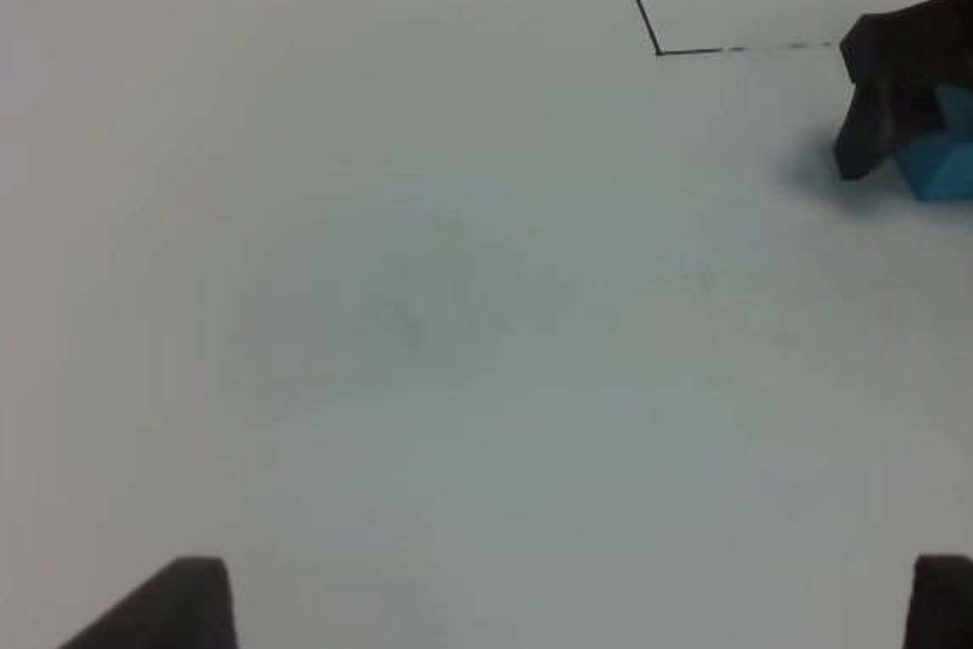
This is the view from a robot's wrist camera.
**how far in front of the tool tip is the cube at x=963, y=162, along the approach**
About 35.3 centimetres

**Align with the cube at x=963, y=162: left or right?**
Right

